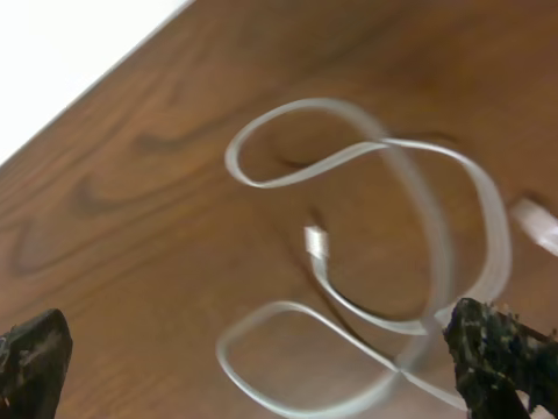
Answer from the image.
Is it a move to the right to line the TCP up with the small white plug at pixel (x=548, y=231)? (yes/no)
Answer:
yes
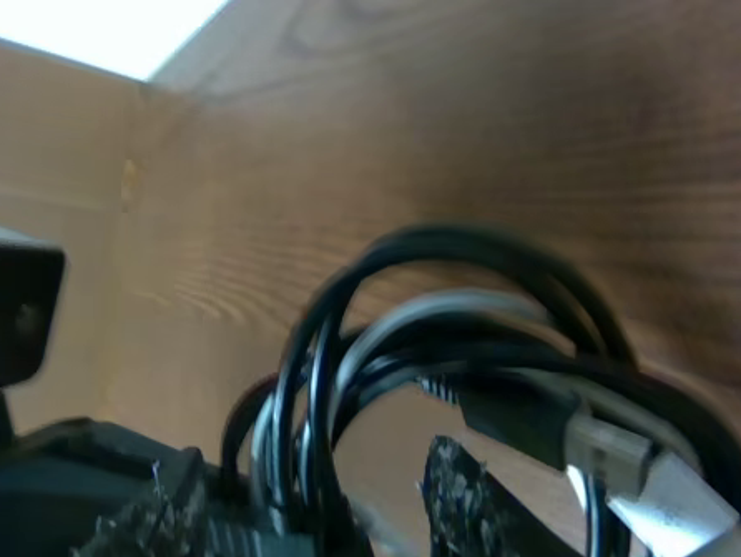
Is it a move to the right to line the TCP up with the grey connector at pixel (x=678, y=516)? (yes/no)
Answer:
yes
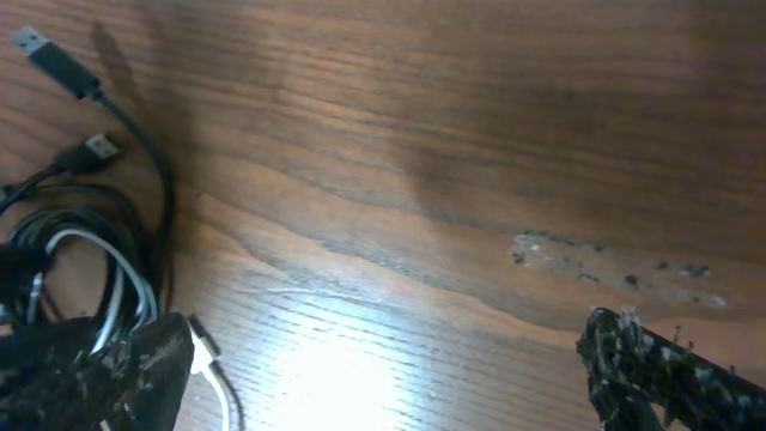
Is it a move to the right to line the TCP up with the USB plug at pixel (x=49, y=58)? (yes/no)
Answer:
no
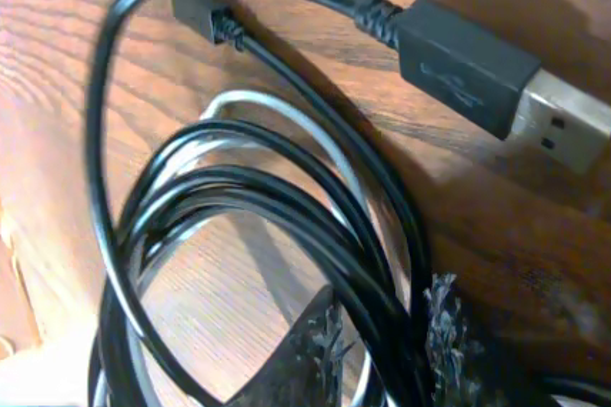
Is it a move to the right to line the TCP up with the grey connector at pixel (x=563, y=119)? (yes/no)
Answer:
yes
